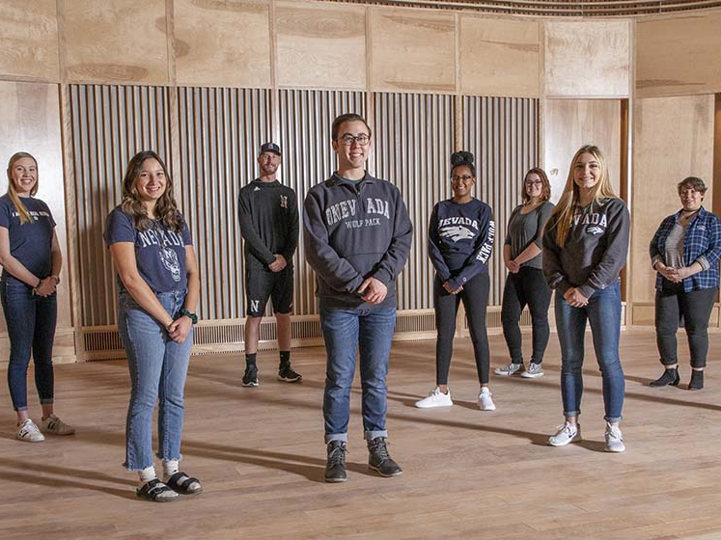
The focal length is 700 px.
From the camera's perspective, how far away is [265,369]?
5469 millimetres

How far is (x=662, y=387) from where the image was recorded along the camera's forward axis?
485 cm

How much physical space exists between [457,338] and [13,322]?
435 cm

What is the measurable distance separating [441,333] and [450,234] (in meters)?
0.59

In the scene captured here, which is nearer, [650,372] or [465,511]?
[465,511]

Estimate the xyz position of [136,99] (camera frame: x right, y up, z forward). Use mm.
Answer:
(-1959, 1492, 5967)

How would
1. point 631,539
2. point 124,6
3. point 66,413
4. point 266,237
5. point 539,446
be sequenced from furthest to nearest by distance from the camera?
point 124,6
point 266,237
point 66,413
point 539,446
point 631,539

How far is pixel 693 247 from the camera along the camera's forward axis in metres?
4.81

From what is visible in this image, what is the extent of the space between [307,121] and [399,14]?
133 centimetres

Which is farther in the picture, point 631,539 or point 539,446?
point 539,446

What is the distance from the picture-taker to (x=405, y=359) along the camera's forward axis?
5864mm

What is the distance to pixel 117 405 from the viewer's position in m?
4.34

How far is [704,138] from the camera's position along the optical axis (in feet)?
24.2

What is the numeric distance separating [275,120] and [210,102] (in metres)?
0.61

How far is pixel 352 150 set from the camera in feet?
9.87

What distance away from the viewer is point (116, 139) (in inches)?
234

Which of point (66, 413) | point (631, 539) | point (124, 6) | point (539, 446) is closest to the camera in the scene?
point (631, 539)

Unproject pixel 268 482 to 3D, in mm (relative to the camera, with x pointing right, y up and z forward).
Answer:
(-397, -917, 2991)

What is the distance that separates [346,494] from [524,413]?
1.65 meters

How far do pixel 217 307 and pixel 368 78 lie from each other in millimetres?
2562

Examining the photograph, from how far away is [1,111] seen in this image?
218 inches

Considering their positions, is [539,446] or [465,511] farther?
[539,446]

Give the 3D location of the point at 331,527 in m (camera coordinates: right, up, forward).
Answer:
(-0.11, -0.93, 2.53)
